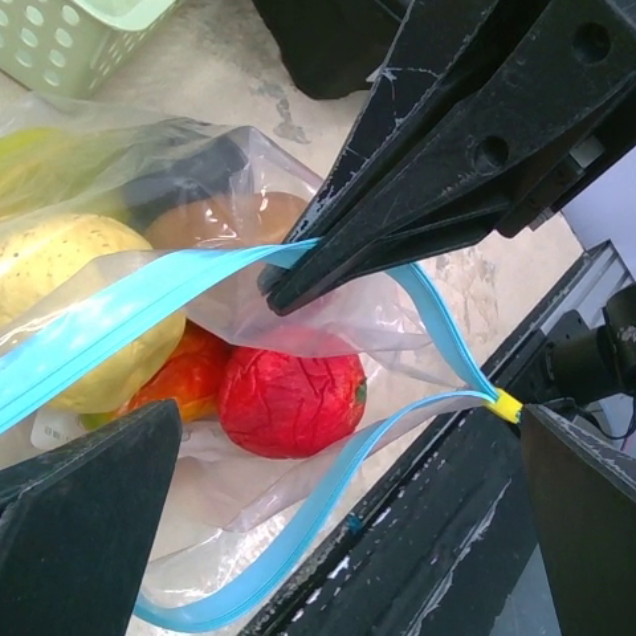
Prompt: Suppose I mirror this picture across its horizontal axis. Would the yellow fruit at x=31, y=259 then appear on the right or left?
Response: left

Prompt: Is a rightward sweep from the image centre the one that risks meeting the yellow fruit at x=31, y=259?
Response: no

